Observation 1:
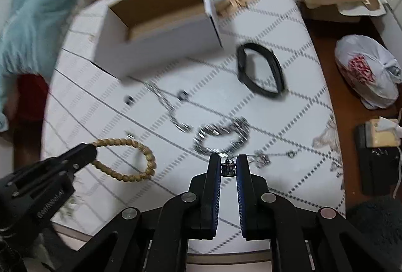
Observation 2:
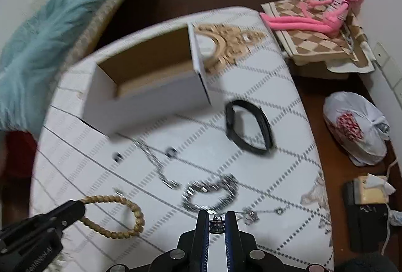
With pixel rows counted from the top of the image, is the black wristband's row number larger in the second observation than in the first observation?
Yes.

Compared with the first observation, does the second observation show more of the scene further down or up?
Up.

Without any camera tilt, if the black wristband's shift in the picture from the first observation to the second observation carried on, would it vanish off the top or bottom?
Bottom.

